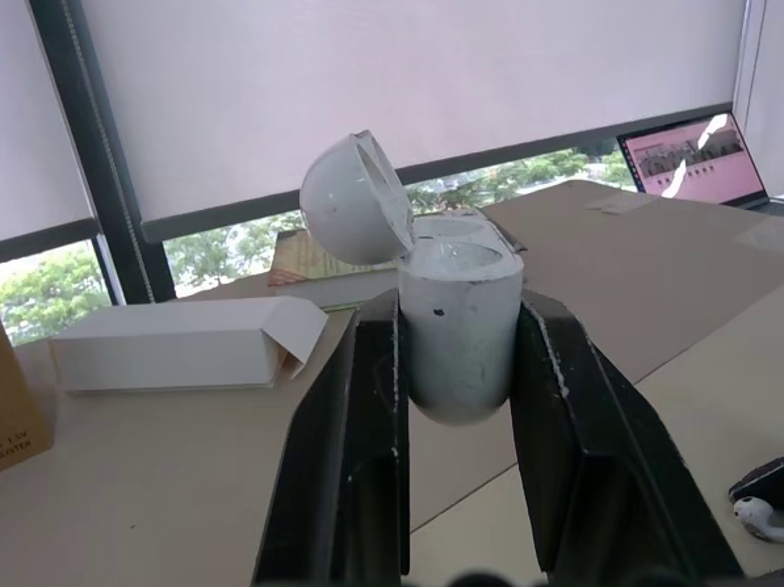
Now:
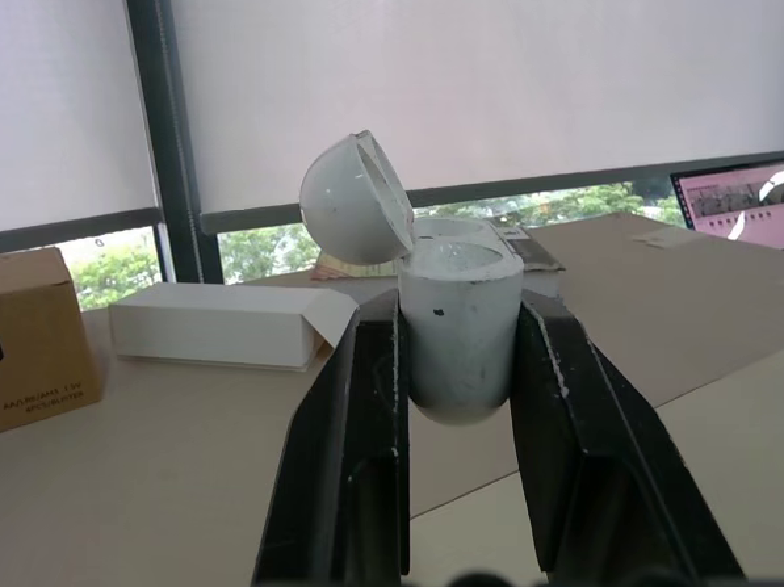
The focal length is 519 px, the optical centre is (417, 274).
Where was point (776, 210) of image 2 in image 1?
[718, 164]
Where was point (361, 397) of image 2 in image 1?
on the gripper
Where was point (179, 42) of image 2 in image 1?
[93, 37]
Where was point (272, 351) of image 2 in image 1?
[235, 369]
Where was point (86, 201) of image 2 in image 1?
[10, 219]
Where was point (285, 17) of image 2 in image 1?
[209, 2]
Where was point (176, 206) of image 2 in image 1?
[113, 216]
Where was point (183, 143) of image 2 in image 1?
[112, 148]
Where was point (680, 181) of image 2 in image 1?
[627, 143]
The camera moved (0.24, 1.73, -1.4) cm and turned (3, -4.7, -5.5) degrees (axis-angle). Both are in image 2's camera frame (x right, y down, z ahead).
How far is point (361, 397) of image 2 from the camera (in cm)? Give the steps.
Same point in image 1: it moves with the camera, so can't triangulate
Depth by eye ≈ 6.6 cm
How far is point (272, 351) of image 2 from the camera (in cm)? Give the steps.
Same point in image 1: (235, 369)
Lens distortion: small
Without the rotation = (235, 369) rotated by (-3, 4.7, 5.5) degrees = (271, 379)
Shift in y = 379 - 351 = 28 px
Pixels from centre = 379 - 274 = 105 px
Depth = (focal length × move down - pixels from centre × move ahead) / shift = (519 × 1.73 - 105 × (-1.4)) / 28 = (897.87 - (-147)) / 28 = 1044.87 / 28 = 37.3 cm
